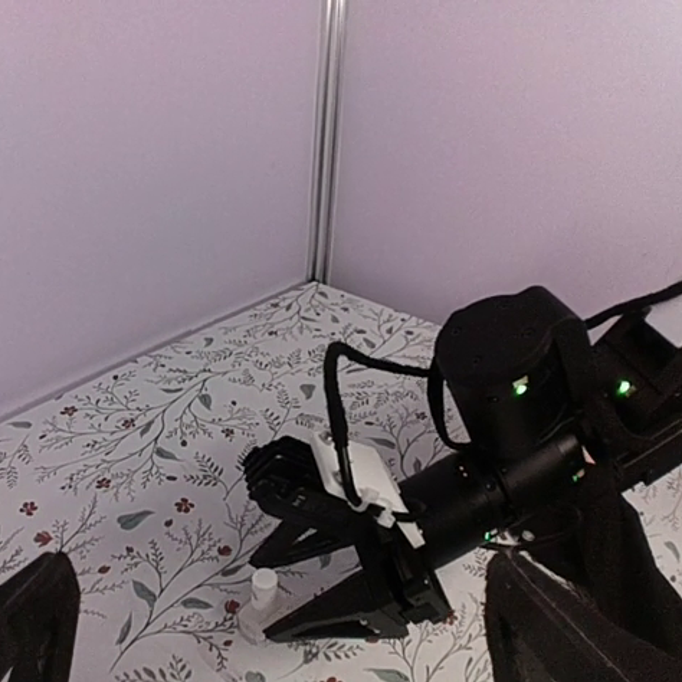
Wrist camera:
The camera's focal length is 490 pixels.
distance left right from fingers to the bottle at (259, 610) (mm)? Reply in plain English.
Approximately 13mm left.

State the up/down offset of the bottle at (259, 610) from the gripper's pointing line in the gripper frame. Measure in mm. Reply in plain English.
Nudge it 201mm down.

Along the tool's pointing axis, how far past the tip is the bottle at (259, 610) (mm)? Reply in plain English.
I'd say 123mm.

